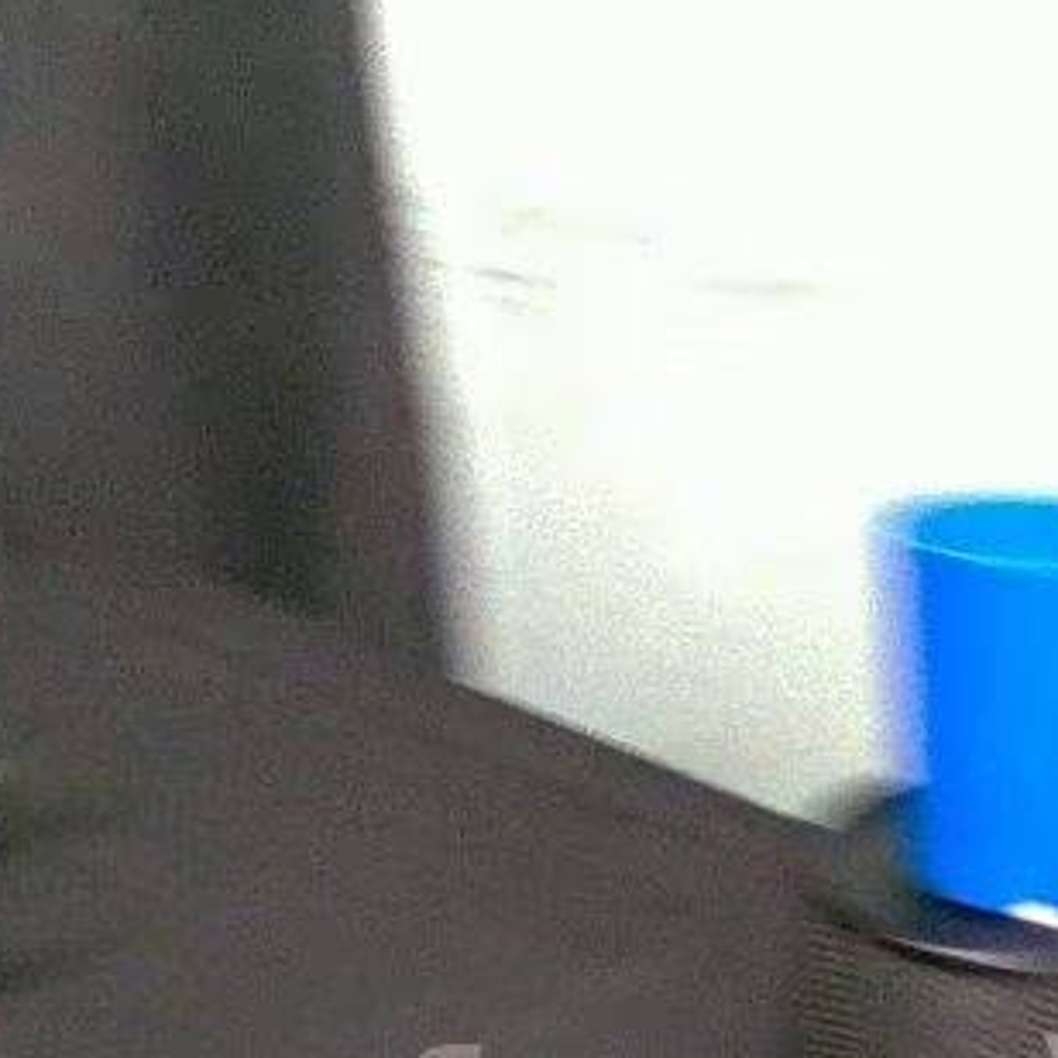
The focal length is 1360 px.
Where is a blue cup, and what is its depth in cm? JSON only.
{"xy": [1021, 595], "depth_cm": 26.0}
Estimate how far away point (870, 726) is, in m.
0.85
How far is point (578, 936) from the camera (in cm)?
45.8
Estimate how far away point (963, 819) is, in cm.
28.8
